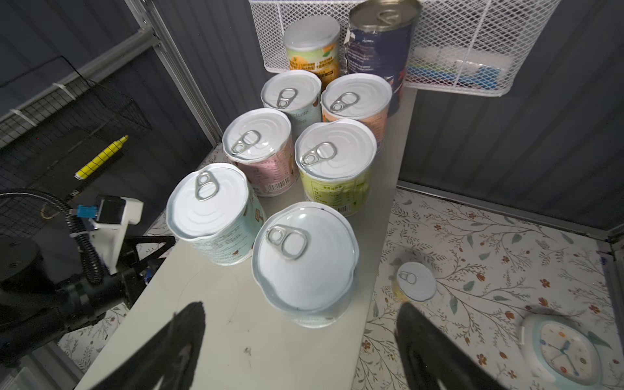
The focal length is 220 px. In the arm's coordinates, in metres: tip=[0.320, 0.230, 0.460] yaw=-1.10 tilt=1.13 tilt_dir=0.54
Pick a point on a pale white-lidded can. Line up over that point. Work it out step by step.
Pale white-lidded can: at (304, 264)
Where the gripper would land: (318, 340)
Error right in the picture ≈ -0.003 m
Error up in the picture ≈ 0.036 m
Picture right, in the arm's axes = (cos(yaw), sin(yaw)) = (cos(-1.10), sin(-1.10)) = (0.454, -0.891)
Picture up, in the arm's axes = (-sin(yaw), cos(yaw)) = (0.891, 0.454)
Move = error right * picture right + error up * picture up = -0.003 * (0.454, -0.891) + 0.036 * (0.891, 0.454) = (0.031, 0.019) m
Goal = tip + move = (0.320, 0.230) + (0.031, 0.019) = (0.351, 0.249) m
Distance to move = sqrt(0.031^2 + 0.019^2) = 0.036 m
Already lined up (within 0.02 m)? 0.036 >= 0.02, so no
